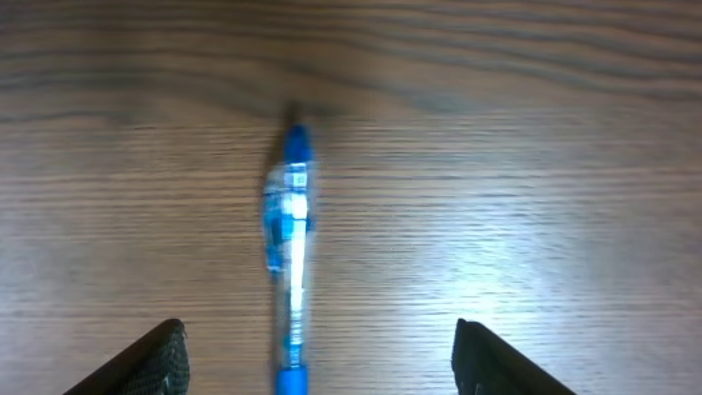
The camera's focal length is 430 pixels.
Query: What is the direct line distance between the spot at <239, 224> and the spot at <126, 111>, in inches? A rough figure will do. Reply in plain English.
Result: The direct distance between the spot at <239, 224> and the spot at <126, 111> works out to 2 inches.
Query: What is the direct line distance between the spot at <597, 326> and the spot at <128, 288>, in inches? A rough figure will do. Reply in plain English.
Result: The direct distance between the spot at <597, 326> and the spot at <128, 288> works out to 7 inches.
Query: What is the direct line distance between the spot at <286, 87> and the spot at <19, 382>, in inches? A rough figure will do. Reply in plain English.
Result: The direct distance between the spot at <286, 87> and the spot at <19, 382> works out to 6 inches.
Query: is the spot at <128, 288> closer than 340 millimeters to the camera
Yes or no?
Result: yes
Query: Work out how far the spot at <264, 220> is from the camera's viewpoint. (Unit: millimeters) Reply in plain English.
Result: From where the picture was taken, the spot at <264, 220> is about 143 millimeters away.
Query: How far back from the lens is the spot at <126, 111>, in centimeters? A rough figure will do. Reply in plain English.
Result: The spot at <126, 111> lies at roughly 13 centimeters from the camera.
